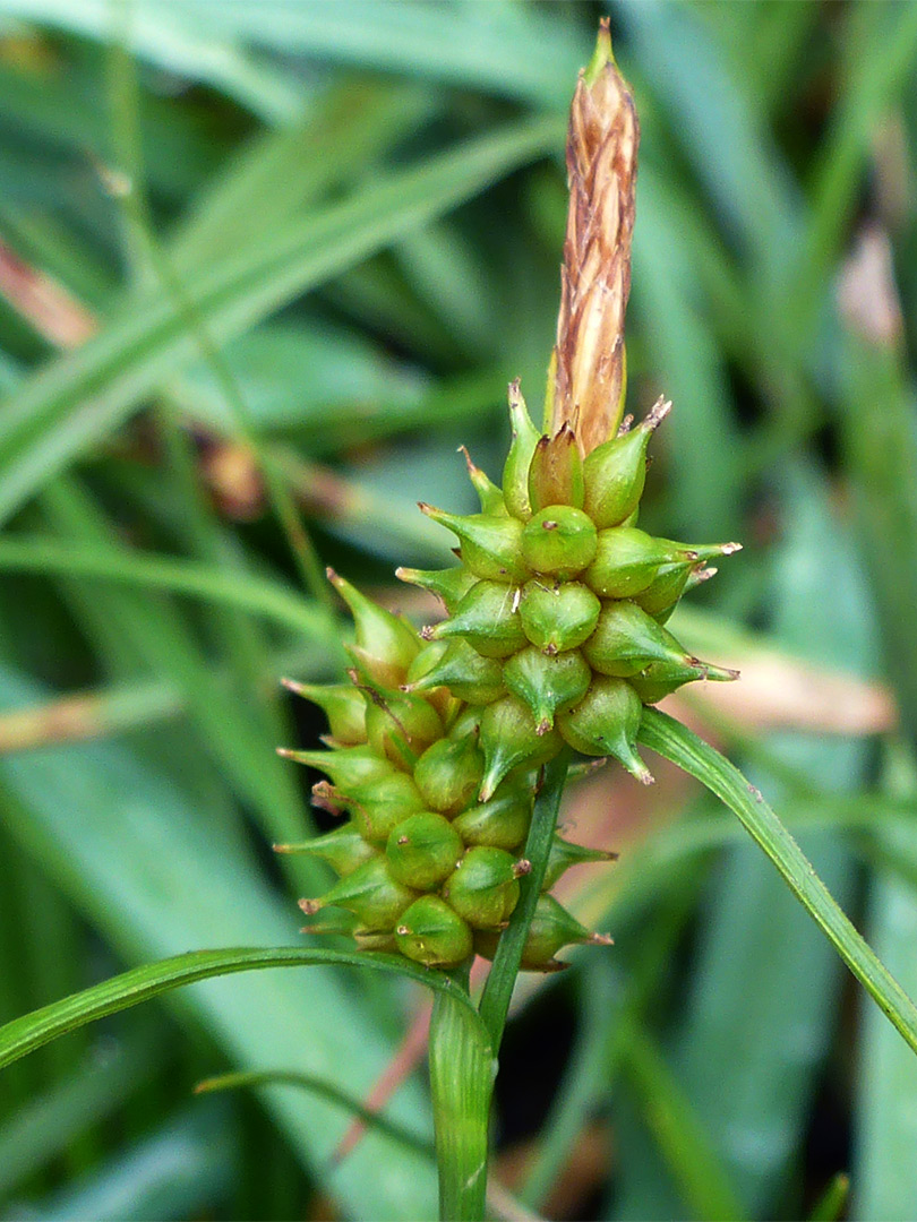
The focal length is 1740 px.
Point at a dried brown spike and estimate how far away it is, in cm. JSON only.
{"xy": [596, 249], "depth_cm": 4.3}
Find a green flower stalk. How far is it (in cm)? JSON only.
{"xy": [517, 625], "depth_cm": 4.1}
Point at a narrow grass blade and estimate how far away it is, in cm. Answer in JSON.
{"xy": [315, 1089], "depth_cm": 5.4}
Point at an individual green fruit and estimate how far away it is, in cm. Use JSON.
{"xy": [519, 456], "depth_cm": 4.2}
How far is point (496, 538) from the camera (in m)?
0.042
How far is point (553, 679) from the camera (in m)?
0.041
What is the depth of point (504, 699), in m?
0.042
